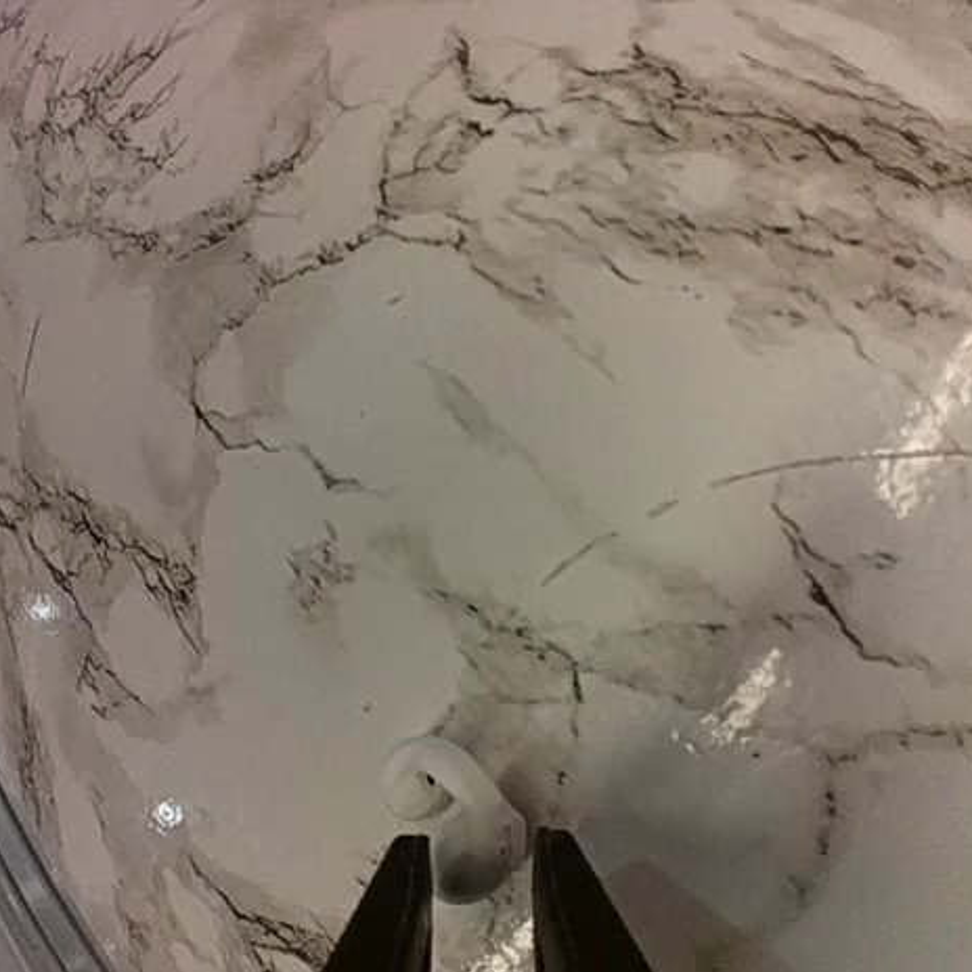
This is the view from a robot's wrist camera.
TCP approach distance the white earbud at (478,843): 0.012 m
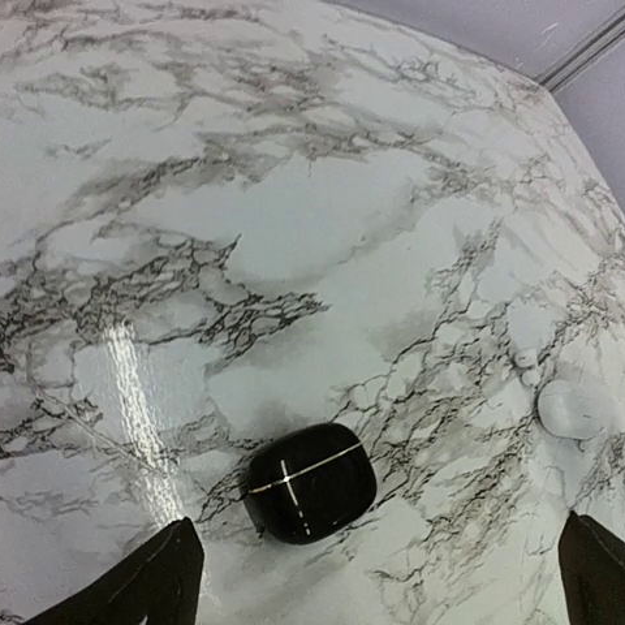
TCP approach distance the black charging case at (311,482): 0.058 m
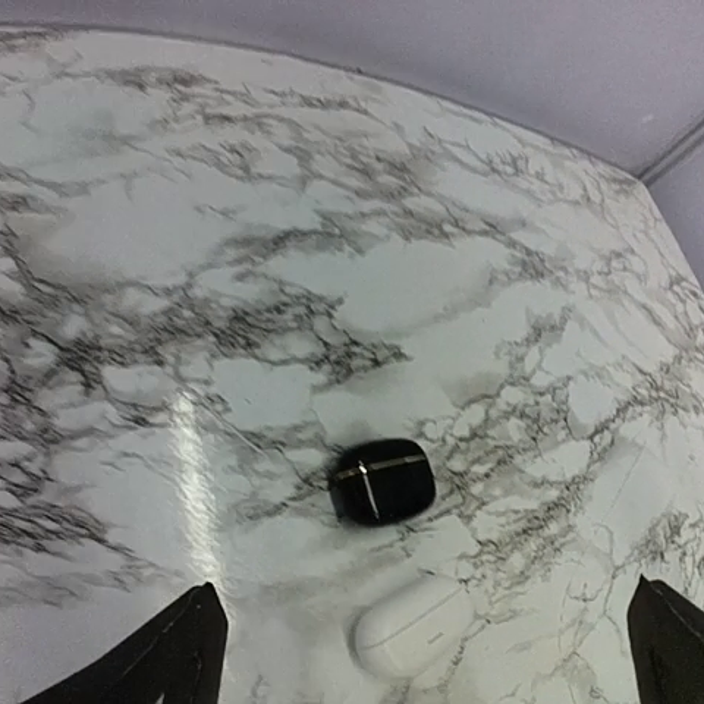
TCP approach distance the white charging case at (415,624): 0.084 m
